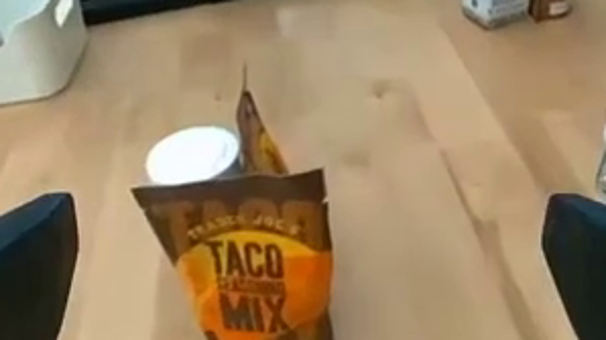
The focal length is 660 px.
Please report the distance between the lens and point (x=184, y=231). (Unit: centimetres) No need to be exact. 28 cm
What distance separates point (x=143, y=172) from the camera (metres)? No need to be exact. 0.48 m
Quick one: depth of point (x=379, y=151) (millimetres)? 462 mm
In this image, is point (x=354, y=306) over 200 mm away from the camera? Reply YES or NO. YES
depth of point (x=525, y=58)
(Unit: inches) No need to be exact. 21 in
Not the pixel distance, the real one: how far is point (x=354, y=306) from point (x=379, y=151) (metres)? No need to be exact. 0.13 m
